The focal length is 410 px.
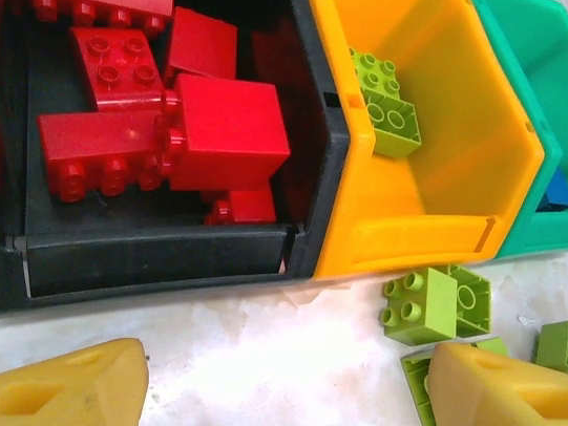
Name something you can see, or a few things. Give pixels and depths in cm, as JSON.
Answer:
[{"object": "black bin", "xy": [155, 255], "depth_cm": 14.3}]

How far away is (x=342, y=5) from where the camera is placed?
250mm

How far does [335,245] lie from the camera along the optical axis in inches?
6.70

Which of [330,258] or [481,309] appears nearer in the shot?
[330,258]

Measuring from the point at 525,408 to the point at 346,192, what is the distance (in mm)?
104

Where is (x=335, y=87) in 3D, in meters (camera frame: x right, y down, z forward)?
(0.020, -0.048, 0.158)

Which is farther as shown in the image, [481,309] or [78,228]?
[481,309]

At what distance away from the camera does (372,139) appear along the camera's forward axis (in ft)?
0.504

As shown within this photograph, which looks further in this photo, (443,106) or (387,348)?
(443,106)

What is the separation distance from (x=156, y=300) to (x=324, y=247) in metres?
0.075

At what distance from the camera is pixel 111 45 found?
0.190m

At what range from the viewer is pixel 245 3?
0.683 feet

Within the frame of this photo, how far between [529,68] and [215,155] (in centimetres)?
29.6

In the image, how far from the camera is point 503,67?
0.744 ft

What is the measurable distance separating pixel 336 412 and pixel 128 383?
13.3 cm

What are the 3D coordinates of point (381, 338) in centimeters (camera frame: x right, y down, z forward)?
(5.1, 6.6, 21.7)

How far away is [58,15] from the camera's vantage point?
20.2 cm

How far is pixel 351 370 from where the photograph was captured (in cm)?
20.2
